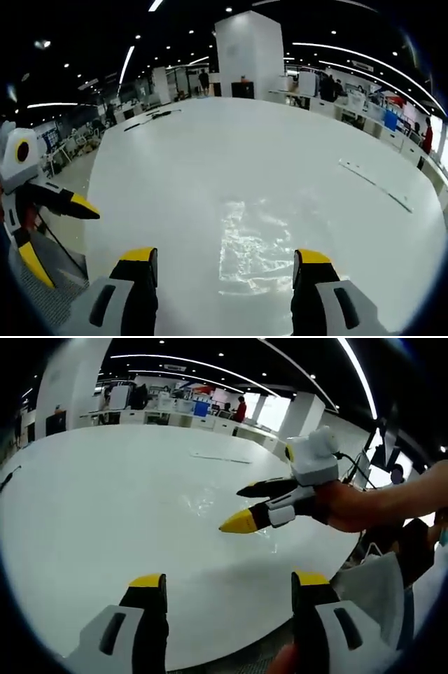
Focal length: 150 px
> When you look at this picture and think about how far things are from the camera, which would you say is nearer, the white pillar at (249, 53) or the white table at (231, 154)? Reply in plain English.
Measured from the camera, the closer of the white pillar at (249, 53) and the white table at (231, 154) is the white table.
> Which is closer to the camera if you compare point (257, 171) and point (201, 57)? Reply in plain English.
Of point (201, 57) and point (257, 171), the one nearer the lens is point (257, 171).
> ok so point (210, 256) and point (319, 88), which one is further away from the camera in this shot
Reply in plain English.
Of point (210, 256) and point (319, 88), the more distant from the viewpoint is point (319, 88).
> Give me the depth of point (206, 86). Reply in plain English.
Seen from the camera, point (206, 86) lies at a depth of 4734 millimeters.
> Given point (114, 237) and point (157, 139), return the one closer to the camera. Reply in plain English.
Between point (114, 237) and point (157, 139), the one that comes first in depth is point (114, 237).
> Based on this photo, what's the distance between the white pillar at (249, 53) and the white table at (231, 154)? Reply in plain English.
The white table at (231, 154) lies at a distance from the white pillar at (249, 53) of about 2522 millimeters.
